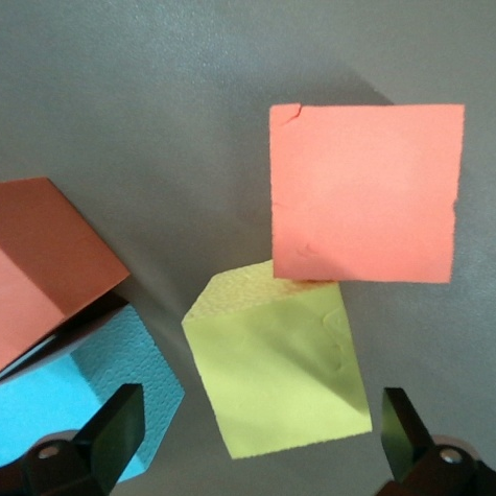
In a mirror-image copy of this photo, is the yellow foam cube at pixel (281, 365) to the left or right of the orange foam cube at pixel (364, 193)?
right
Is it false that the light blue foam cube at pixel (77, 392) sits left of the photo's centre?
no
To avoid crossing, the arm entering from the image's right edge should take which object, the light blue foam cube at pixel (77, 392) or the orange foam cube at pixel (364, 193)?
the orange foam cube
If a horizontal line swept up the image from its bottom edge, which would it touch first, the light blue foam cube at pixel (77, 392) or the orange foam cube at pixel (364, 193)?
the light blue foam cube
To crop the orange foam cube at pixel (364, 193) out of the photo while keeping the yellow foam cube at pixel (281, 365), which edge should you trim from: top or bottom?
top
